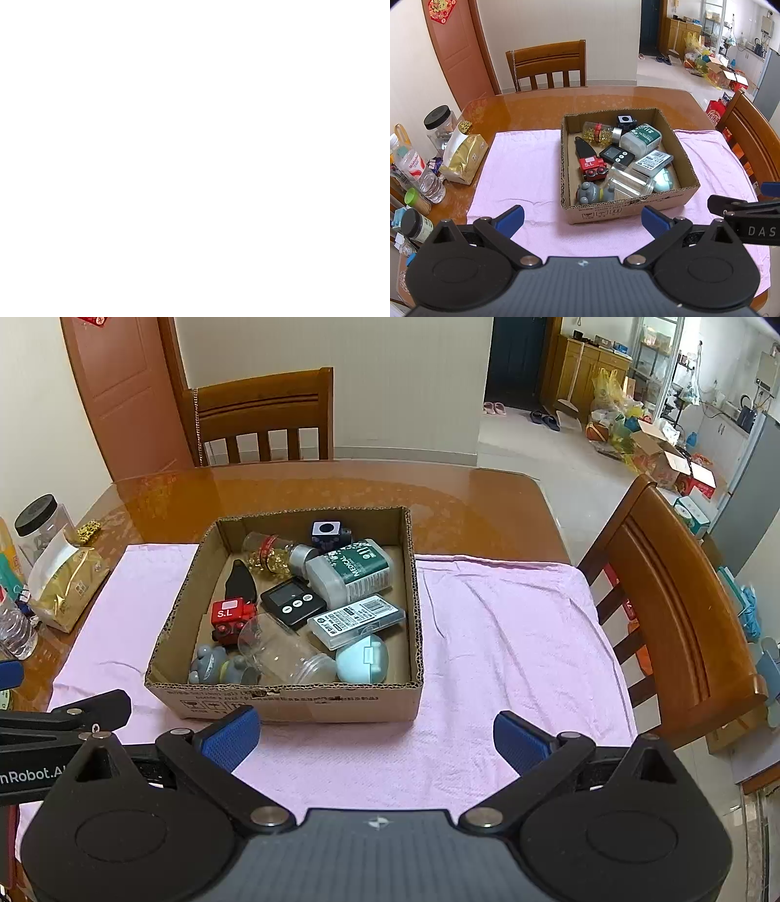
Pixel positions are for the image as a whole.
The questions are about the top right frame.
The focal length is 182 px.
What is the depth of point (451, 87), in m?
1.210
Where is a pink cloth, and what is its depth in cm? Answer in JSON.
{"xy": [521, 170], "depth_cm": 41.8}
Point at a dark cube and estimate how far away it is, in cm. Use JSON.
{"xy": [625, 121], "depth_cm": 43.5}
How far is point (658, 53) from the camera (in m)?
3.075
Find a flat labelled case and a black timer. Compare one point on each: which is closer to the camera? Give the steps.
Flat labelled case: at (654, 162), depth ≈ 36.0 cm
Black timer: at (617, 155), depth ≈ 39.7 cm
Compare the depths: 36.0 < 39.7
Closer: flat labelled case
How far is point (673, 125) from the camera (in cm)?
49.7
